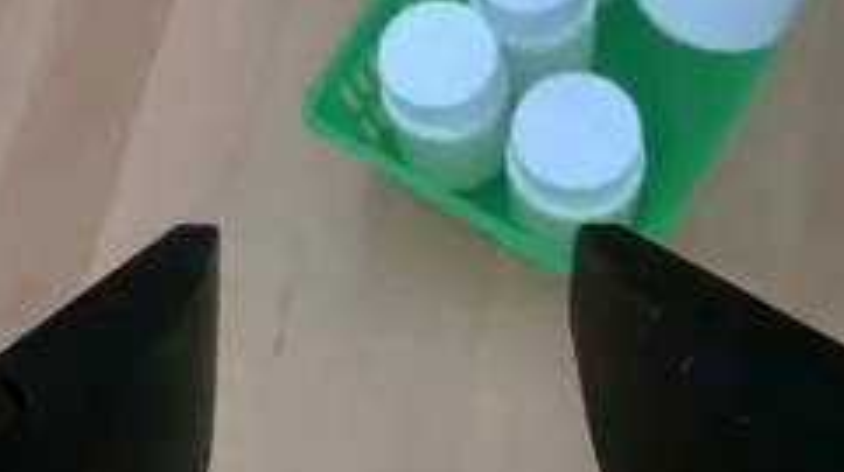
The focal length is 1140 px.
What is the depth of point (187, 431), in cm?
8.8
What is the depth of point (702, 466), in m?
0.08
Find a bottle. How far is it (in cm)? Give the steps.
Position in the image: (443, 82)
Opposite edges: (379, 94), (509, 94)
Size in the image = 509 - 379 = 130 px
Physical size ≈ 3.9 cm
Distance from the camera = focal length × physical size / size in the image = 1140 × 3.9 / 130 = 34.2 cm
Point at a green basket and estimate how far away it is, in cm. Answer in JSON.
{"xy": [691, 85], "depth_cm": 39.0}
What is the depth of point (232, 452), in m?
0.37
